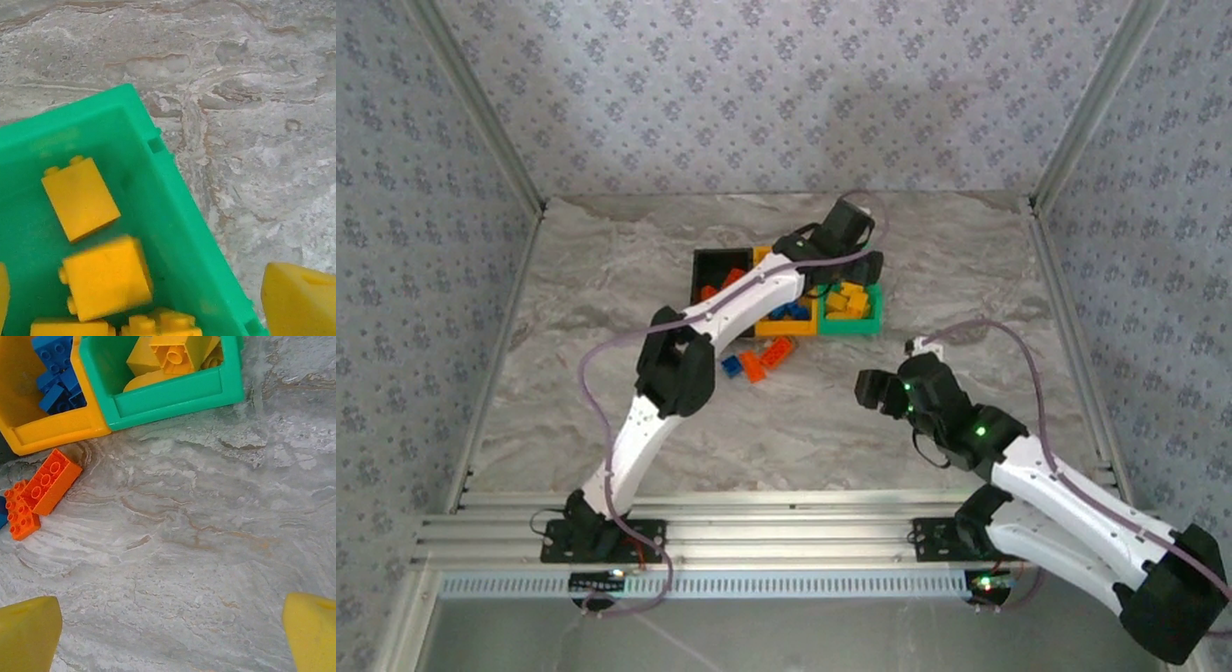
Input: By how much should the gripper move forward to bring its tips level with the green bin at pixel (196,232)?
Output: 5 cm
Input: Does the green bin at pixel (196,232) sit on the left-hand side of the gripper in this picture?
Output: no
